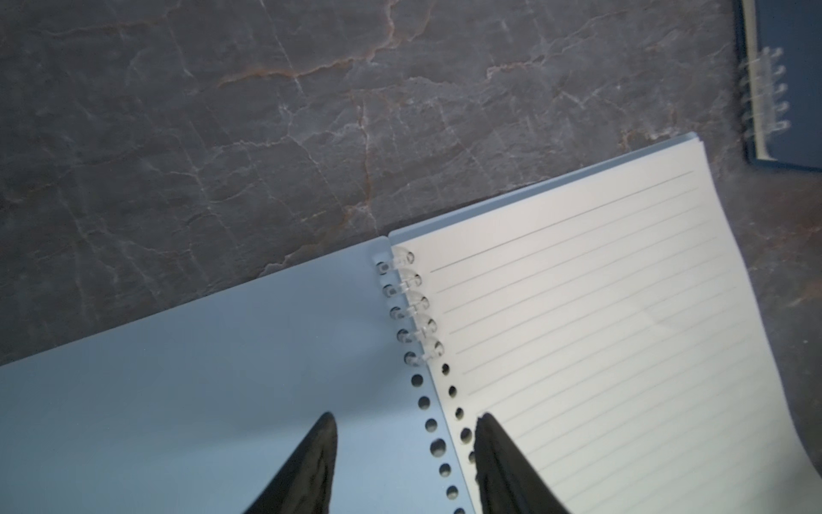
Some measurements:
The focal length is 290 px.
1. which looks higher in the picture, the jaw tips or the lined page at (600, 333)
the lined page at (600, 333)
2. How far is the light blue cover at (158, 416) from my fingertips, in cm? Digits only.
9.9
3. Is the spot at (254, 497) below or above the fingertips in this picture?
below
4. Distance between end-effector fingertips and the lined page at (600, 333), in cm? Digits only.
10.9
